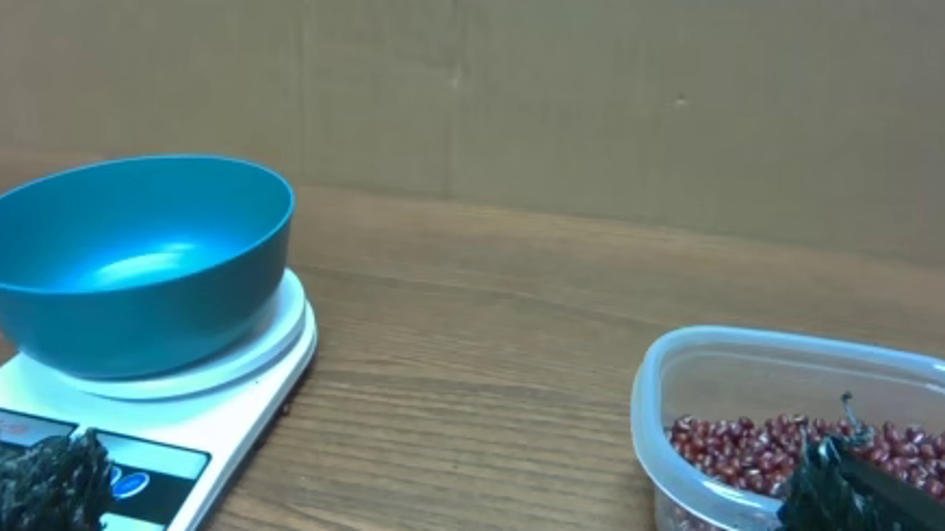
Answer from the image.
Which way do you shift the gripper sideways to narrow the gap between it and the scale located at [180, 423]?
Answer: Left.
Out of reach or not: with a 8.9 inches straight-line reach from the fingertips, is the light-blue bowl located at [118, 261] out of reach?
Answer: Yes.
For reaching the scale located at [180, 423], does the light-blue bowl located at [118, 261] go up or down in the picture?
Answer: Down.
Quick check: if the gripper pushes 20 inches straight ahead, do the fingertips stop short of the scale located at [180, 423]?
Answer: No.
